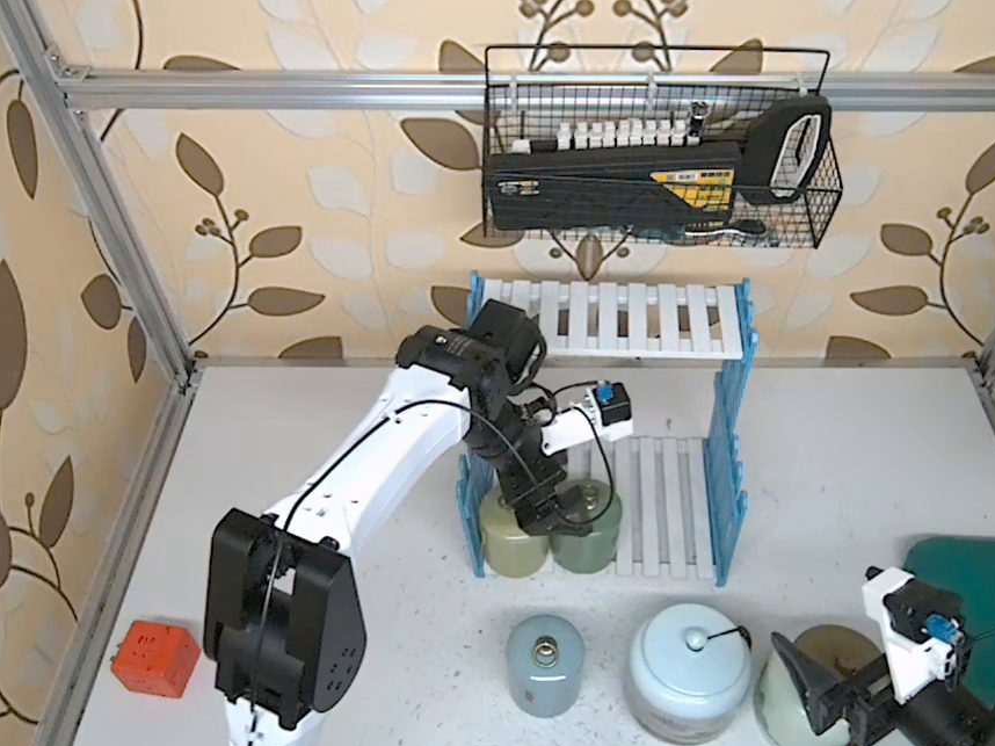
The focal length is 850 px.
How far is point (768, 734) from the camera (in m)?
0.88
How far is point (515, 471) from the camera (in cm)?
80.1
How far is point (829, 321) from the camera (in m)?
1.20
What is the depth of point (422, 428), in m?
0.62
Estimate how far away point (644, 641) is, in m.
0.84
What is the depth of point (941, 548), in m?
0.99
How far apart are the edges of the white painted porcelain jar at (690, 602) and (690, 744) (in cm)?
13.5
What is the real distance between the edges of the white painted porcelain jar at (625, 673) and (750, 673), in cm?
12.0
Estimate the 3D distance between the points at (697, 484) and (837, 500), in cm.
17.9
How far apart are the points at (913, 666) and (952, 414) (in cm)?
70.1
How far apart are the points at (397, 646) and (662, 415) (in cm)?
48.0
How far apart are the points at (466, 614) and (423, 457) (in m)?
0.39
